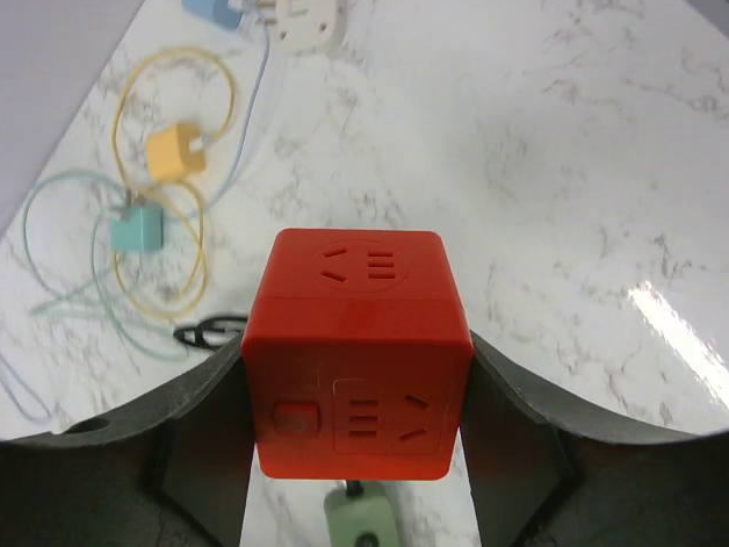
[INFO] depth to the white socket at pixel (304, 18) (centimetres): 33.7
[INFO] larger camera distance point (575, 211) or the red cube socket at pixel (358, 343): point (575, 211)
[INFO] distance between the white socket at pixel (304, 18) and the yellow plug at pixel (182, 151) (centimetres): 14.8
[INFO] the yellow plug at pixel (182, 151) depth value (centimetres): 38.5
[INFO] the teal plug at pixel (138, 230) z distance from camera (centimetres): 40.6
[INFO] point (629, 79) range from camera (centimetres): 25.6
